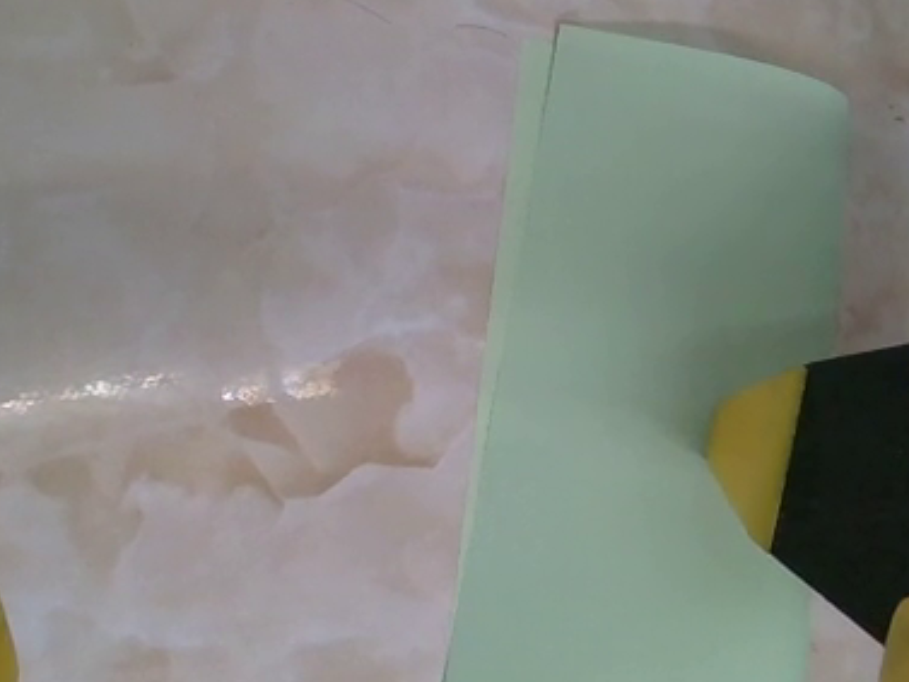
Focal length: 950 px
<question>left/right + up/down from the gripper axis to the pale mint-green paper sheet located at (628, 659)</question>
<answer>right 4.2 cm and down 10.5 cm</answer>
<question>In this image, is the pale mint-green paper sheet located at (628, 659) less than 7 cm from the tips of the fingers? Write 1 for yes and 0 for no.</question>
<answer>0</answer>
